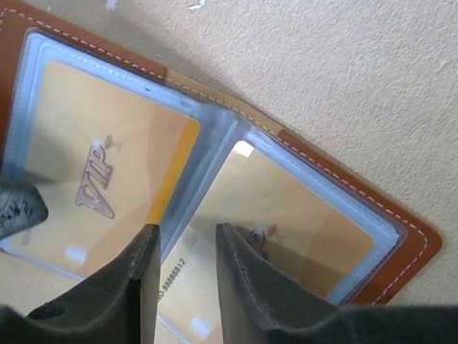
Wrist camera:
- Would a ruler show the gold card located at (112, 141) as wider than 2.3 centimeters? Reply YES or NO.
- YES.
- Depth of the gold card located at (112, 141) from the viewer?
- 13.8 centimeters.
